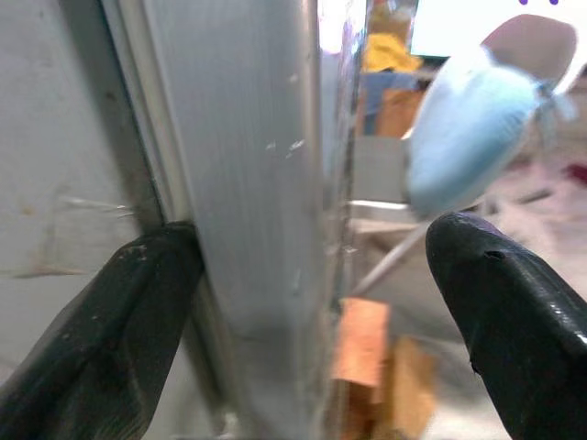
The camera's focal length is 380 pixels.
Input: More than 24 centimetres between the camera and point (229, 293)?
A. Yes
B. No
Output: B
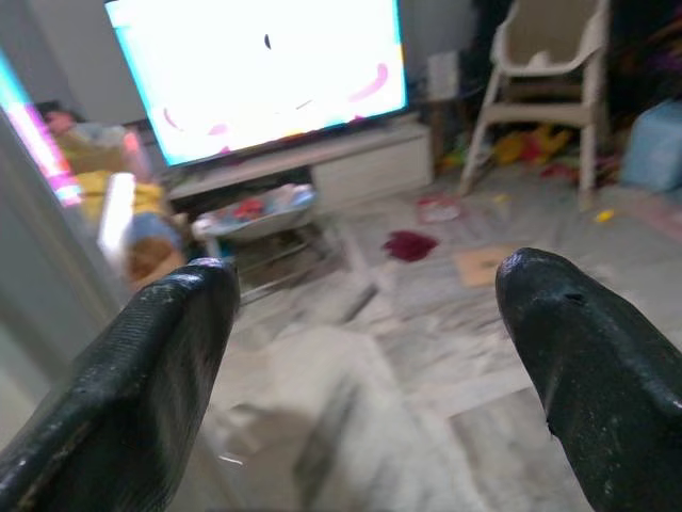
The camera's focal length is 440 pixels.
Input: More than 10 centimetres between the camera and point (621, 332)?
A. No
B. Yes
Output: A
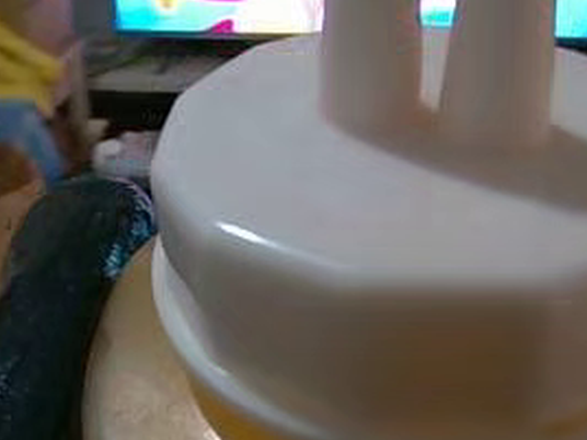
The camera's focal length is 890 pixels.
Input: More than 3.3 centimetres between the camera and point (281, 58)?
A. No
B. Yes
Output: B
